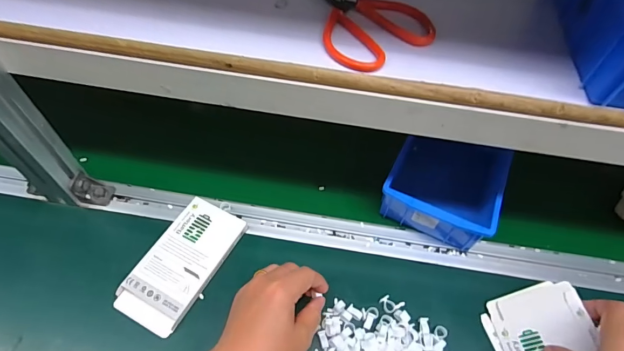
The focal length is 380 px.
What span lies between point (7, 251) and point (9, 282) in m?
0.039

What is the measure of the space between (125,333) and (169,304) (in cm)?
5.3

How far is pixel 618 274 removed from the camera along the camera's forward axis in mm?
471

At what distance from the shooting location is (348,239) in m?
0.473

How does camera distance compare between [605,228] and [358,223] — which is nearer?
[358,223]

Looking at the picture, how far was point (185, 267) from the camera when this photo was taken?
420 millimetres

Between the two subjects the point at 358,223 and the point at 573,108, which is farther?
the point at 358,223

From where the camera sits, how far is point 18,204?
0.462m

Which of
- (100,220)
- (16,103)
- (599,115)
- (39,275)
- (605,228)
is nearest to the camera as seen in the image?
(599,115)

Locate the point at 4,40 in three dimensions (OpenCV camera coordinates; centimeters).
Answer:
(-27.2, -11.8, 33.9)

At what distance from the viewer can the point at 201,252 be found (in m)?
0.431

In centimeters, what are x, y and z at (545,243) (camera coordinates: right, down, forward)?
(42.0, 12.5, 67.5)

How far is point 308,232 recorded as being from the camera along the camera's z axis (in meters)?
0.479

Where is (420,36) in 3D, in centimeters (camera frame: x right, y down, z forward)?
(9.5, -12.0, 33.6)

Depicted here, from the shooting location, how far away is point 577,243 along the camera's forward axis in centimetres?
62.4

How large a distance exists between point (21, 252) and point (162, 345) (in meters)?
0.205

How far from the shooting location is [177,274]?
0.414 m

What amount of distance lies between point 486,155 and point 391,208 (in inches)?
6.56

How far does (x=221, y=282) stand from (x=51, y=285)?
187mm

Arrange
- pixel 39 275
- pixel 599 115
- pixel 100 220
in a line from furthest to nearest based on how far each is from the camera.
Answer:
1. pixel 100 220
2. pixel 39 275
3. pixel 599 115

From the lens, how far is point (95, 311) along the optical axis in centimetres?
39.9

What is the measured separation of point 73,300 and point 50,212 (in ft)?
0.407

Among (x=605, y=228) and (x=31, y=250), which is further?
(x=605, y=228)
